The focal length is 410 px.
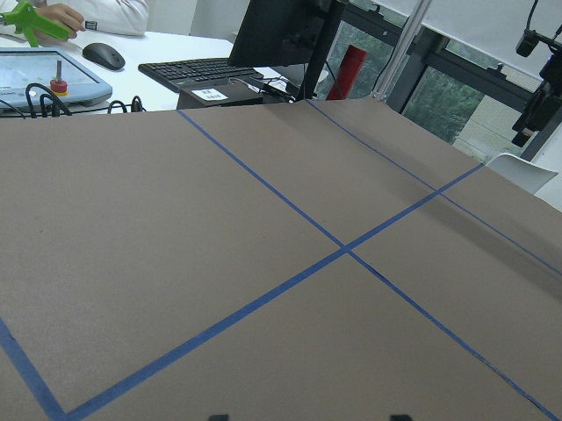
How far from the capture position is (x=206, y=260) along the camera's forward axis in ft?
1.505

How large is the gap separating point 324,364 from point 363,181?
44.8 centimetres

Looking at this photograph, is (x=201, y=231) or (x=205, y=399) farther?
(x=201, y=231)

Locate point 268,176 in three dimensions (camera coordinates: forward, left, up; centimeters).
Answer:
(66.4, 2.1, 5.8)

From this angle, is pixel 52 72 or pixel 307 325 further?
pixel 52 72

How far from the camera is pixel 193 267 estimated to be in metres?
0.443

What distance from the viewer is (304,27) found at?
106.1 cm

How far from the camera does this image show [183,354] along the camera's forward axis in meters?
0.356

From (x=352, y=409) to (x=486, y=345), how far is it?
247 mm

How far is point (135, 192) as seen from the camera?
1.669 ft

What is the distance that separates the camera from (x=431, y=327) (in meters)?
0.510

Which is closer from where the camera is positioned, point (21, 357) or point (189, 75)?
point (21, 357)

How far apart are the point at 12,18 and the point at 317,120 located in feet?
2.281

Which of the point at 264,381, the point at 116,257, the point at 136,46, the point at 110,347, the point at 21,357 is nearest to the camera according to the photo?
the point at 21,357

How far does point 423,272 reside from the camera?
60.5 cm

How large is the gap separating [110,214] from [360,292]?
31.4 cm

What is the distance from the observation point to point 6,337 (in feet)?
1.026

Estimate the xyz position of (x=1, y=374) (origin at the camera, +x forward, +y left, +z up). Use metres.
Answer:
(0.291, 0.201, -0.117)

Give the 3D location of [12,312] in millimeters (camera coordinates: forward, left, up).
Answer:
(330, 218, -82)

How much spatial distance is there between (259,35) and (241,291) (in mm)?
693

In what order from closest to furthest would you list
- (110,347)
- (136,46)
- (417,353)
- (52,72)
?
(110,347), (417,353), (52,72), (136,46)

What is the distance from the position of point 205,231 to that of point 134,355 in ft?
0.619

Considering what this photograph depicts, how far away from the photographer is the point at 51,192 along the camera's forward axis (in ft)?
1.492
